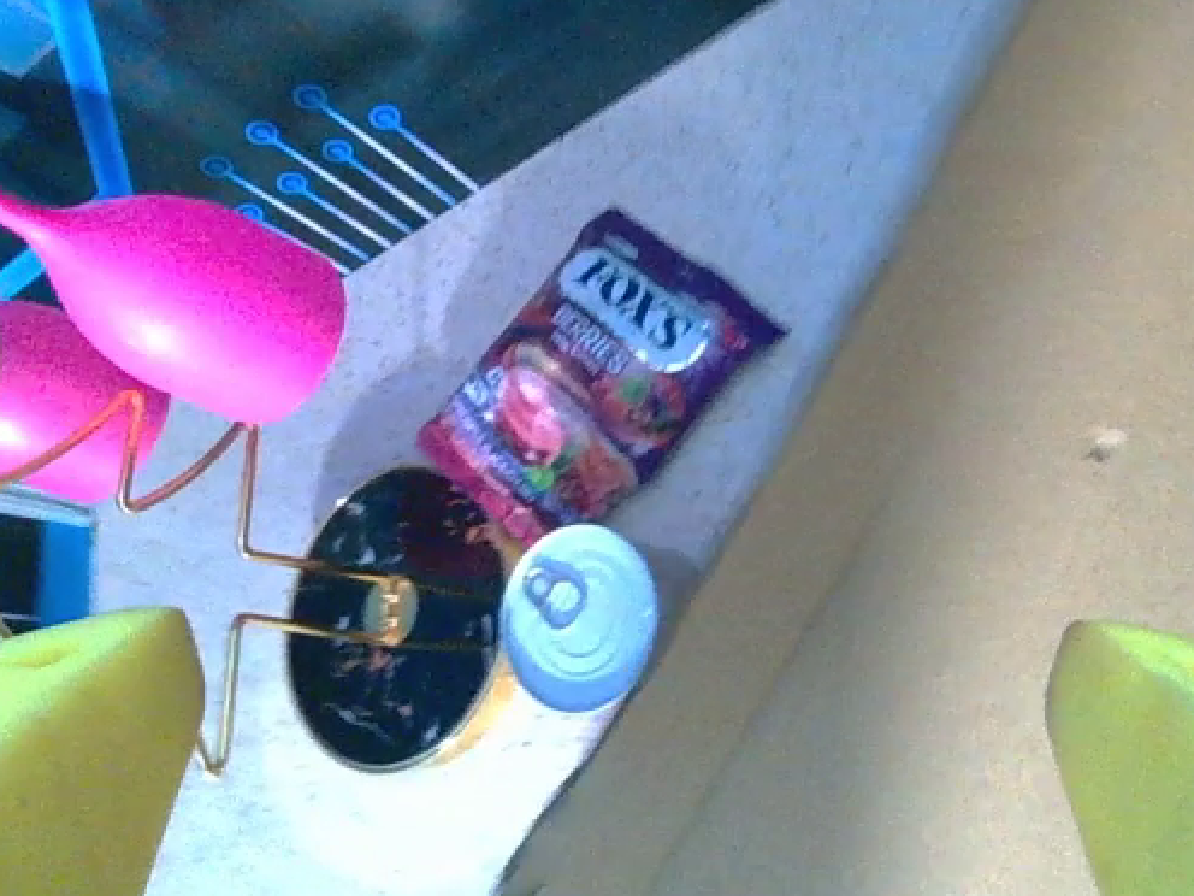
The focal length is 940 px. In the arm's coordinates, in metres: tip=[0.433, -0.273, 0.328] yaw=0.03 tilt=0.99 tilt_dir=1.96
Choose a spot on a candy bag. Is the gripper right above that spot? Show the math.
Candy bag: at (617, 355)
Spot straight below the gripper: (1032, 731)
Gap right in the image: about -0.156 m
Gap up in the image: about 0.166 m
Image right, in the arm's axes = (cos(yaw), sin(yaw)) = (cos(0.03), sin(0.03)) = (1.000, 0.030)
Image up, in the arm's axes = (-sin(yaw), cos(yaw)) = (-0.030, 1.000)
Move = gap right * image right + gap up * image up = -0.156 * (1.000, 0.030) + 0.166 * (-0.030, 1.000) = (-0.161, 0.161) m
Goal = tip + move = (0.433, -0.273) + (-0.161, 0.161) = (0.272, -0.112) m
Length of the move = sqrt((-0.161)^2 + 0.161^2) = 0.228 m
Lined up (within 0.02 m)? 0.228 >= 0.02, so no
